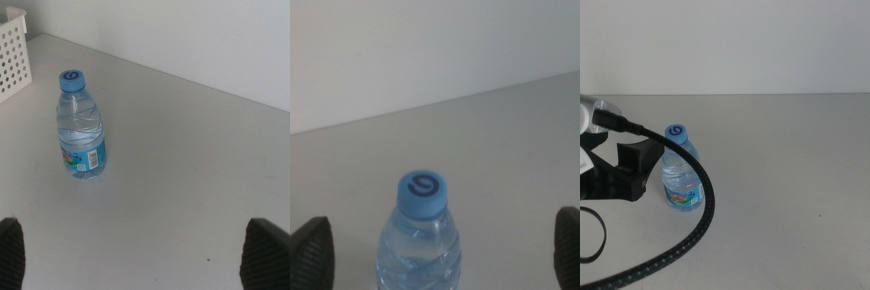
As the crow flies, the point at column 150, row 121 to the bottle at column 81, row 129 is 0.199 m.
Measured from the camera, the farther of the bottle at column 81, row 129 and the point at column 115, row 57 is the point at column 115, row 57.
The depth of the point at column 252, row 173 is 0.546 m.
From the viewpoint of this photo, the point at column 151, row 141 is 0.602 m away.
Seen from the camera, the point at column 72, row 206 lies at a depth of 0.495 m.
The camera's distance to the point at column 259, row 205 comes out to 0.500 m.
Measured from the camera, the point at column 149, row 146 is 0.593 m away.
